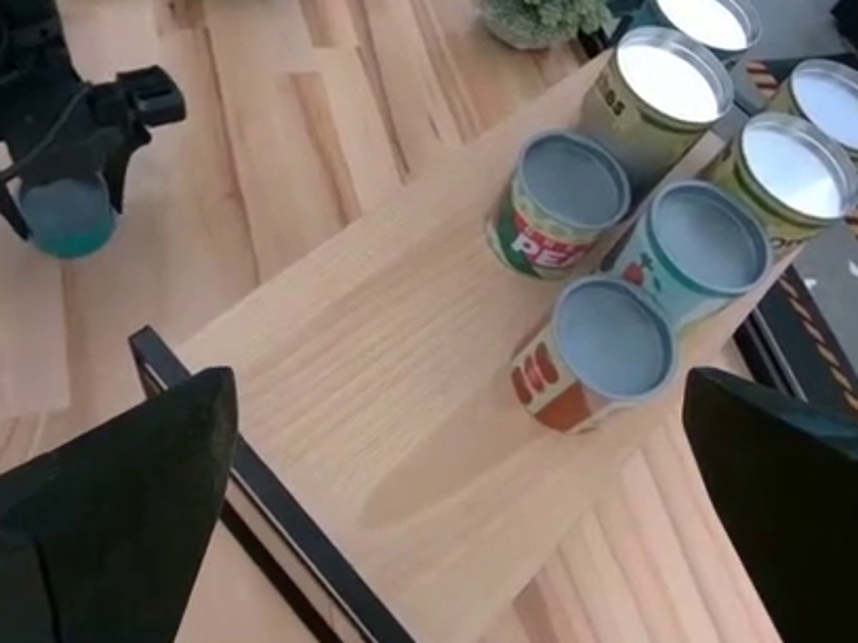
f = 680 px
**How far are the pincers' tips from the teal can at pixel (68, 219)?**
Approximately 0.425 metres.

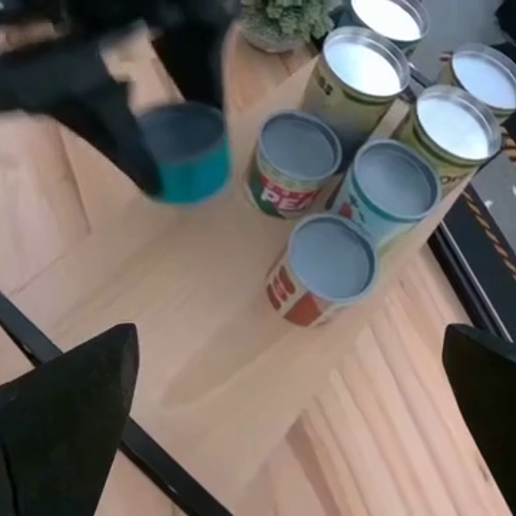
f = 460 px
**How far are the pincers' tips from the teal-sided can at pixel (187, 152)?**
Approximately 0.183 metres.

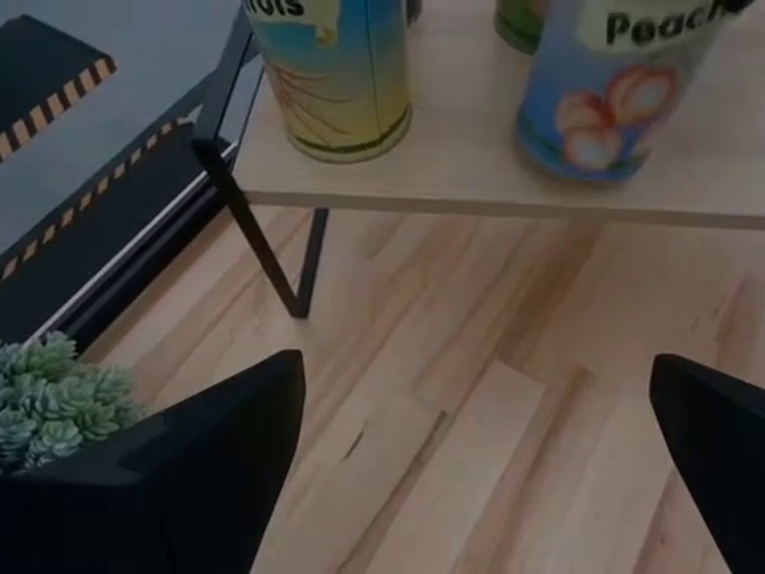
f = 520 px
**How far are the pincers' tips from the pale blue peach label at pixel (615, 80)?**
Approximately 0.147 metres.

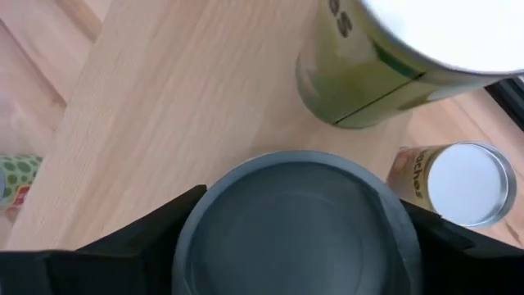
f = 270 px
**How far are the pincers' tips from the can at pixel (295, 221)?**
Approximately 0.027 metres.

